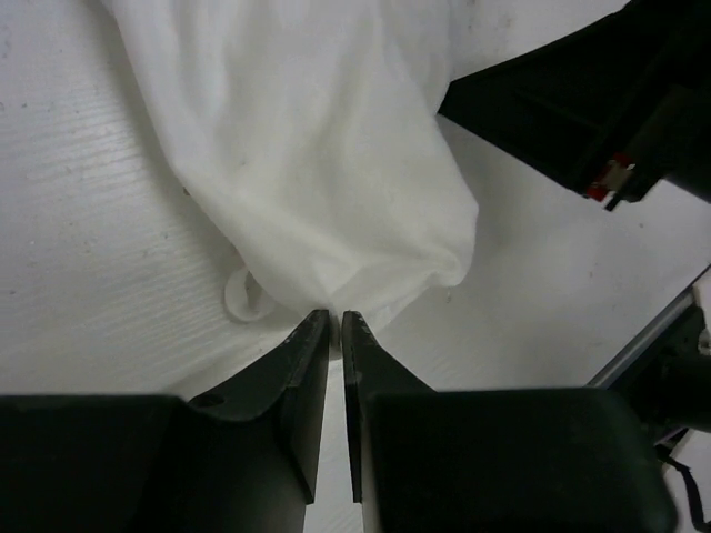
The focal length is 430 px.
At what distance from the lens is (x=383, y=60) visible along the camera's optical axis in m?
0.173

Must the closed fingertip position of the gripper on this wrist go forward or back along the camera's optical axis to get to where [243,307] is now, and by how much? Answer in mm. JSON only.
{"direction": "forward", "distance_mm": 25}

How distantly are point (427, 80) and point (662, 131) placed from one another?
3.69 inches

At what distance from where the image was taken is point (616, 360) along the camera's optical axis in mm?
342

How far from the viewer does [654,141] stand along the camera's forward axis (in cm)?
15.6

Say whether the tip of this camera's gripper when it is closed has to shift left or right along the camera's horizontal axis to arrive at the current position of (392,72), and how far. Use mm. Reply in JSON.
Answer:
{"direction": "right", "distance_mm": 23}

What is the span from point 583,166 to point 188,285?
159 millimetres

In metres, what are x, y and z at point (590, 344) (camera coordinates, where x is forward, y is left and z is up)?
(0.321, -0.182, -0.054)

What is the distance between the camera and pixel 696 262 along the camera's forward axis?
43.1cm

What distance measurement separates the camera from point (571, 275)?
1.006 ft

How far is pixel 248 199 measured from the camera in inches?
6.14

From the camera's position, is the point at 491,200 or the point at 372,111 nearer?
the point at 372,111

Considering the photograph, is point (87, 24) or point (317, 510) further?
point (317, 510)

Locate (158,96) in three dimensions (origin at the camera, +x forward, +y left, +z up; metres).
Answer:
(0.141, 0.062, 0.058)

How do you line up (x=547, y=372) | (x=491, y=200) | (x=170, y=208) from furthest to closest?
(x=547, y=372) → (x=491, y=200) → (x=170, y=208)

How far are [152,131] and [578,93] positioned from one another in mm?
166

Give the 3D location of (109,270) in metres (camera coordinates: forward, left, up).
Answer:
(0.148, 0.082, 0.001)

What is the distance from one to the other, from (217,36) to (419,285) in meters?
0.118

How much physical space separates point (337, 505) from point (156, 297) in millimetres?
127

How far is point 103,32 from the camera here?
0.146m

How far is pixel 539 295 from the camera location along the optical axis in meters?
0.285

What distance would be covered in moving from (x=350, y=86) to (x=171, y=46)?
0.214 ft

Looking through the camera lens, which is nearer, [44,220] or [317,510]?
[44,220]

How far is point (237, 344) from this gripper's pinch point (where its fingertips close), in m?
0.047

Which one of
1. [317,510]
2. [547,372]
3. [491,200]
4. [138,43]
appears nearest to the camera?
[138,43]

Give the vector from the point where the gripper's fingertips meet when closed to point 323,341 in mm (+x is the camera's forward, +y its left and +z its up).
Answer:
(-15, 3, -5)

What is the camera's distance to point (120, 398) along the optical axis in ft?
0.112
